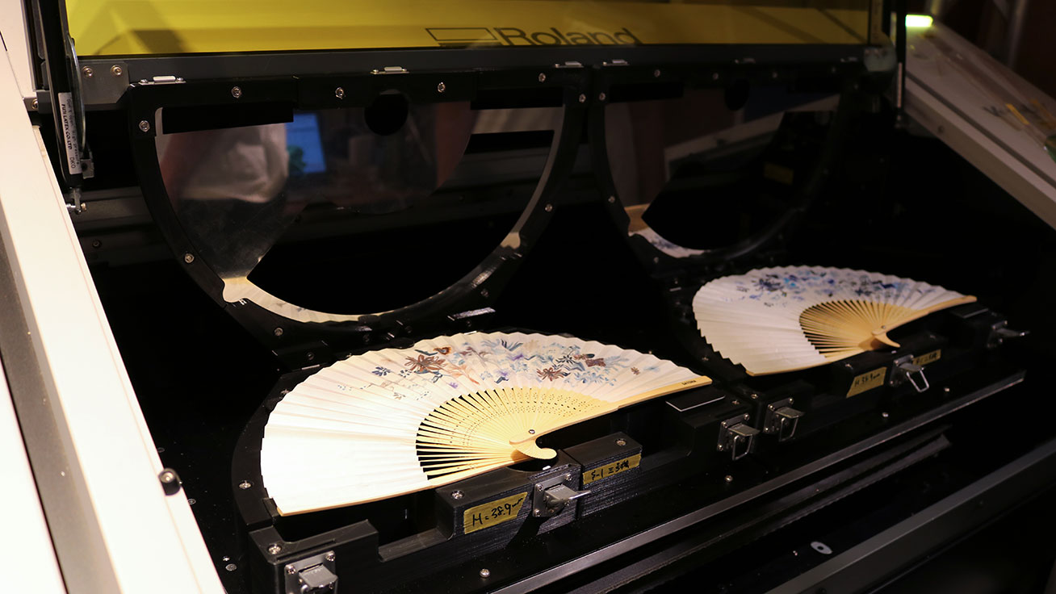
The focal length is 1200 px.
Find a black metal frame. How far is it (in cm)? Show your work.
Pixel: (360, 95)
Endpoints: (148, 199), (563, 181)
Span in the image = √((563 − 148)² + (199 − 181)²) = 415 px
Physical span ≈ 40.7 cm
Depth = focal length × physical span ÷ span in the image = 1200 × 40.7 ÷ 415 = 117.7 cm
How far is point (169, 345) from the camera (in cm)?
123.2
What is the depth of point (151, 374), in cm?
120.0
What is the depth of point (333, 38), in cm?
109.5
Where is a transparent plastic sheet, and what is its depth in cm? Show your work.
Pixel: (353, 199)
Endpoints: (182, 222), (540, 177)
Span in the image = √((540 − 182)² + (222 − 177)²) = 361 px
Physical span ≈ 37.2 cm
Depth = focal length × physical span ÷ span in the image = 1200 × 37.2 ÷ 361 = 123.7 cm
